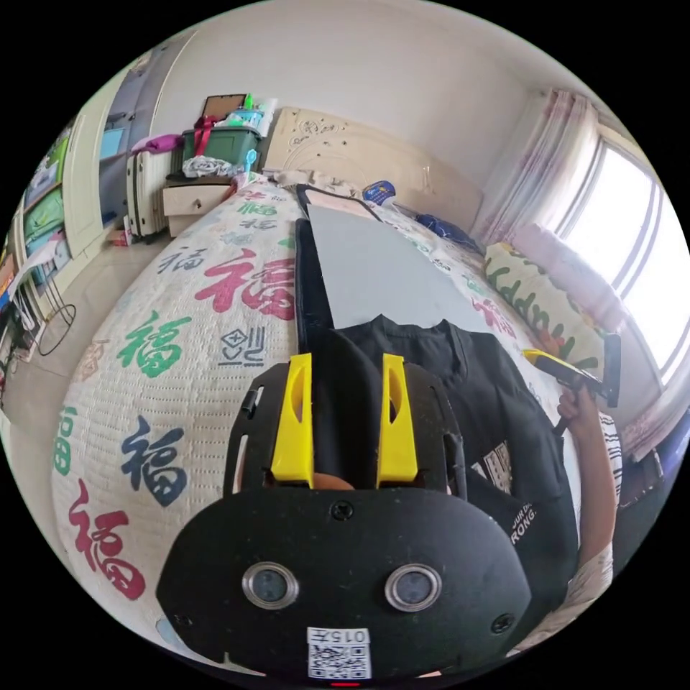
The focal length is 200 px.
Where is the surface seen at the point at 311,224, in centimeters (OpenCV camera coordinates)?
(-17.3, -60.9, 85.6)

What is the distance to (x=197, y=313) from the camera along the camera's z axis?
0.37 meters

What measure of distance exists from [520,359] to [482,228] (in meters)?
2.63

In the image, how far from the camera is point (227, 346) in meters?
0.34

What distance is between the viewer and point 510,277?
1.27 metres

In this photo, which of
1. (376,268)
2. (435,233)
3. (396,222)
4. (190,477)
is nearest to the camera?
(190,477)

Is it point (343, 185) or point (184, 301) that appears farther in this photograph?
point (343, 185)

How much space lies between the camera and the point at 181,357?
30.0cm

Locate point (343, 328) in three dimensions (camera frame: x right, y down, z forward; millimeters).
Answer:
(-8, -49, 442)

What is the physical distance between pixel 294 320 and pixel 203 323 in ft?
0.65

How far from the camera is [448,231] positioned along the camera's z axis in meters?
2.06

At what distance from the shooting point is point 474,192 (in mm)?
2104

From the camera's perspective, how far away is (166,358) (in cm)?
28.8

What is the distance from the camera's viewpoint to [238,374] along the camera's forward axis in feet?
1.03

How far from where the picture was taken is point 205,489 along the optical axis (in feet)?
0.63

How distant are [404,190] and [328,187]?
3.982ft

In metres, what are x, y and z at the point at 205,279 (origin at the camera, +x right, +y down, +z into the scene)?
(-0.381, -0.194, 0.446)

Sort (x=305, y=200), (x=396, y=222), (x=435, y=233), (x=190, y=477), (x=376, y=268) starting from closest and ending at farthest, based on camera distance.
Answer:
(x=190, y=477) → (x=376, y=268) → (x=305, y=200) → (x=396, y=222) → (x=435, y=233)

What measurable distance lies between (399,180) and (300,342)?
2.84 m

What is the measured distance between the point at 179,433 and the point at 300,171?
2.33 m

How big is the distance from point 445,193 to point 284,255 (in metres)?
2.92

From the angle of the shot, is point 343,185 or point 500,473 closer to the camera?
point 500,473

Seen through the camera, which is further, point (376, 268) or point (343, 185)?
point (343, 185)
